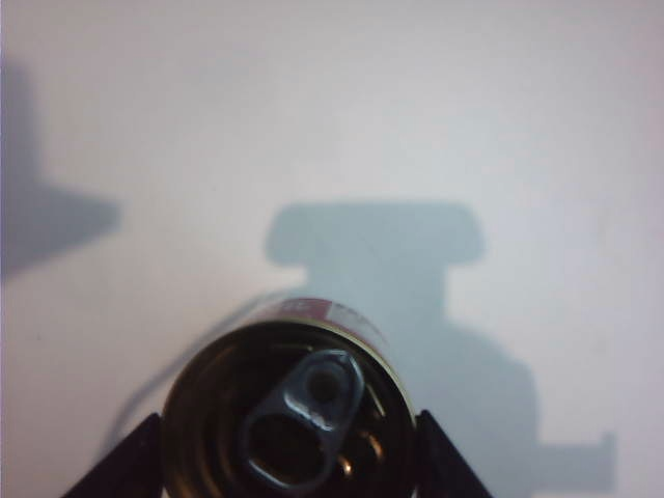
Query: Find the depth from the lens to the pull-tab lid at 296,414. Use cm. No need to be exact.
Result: Approx. 9cm.
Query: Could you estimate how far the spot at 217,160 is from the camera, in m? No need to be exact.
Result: Approx. 0.20m.
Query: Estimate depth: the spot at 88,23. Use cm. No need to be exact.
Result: Approx. 21cm.
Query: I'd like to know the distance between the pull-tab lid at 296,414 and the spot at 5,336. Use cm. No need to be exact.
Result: Approx. 16cm.
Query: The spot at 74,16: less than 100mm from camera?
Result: No.
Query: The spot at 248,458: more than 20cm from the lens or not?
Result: No.
